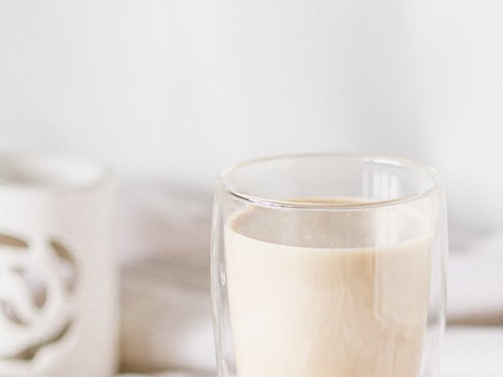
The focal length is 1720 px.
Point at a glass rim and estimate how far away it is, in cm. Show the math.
Pixel: (330, 205)
Edges: (217, 183), (439, 180)
Apparent span = sqrt((439 - 217)^2 + (183 - 180)^2) = 222 px
True span ≈ 8.2 cm
Depth = focal length * true span / apparent span = 1720 * 8.2 / 222 = 63.5 cm
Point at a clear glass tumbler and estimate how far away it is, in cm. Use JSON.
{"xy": [329, 333], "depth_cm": 61.3}
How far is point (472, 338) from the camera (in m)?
0.802
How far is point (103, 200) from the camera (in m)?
0.805
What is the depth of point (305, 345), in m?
0.617
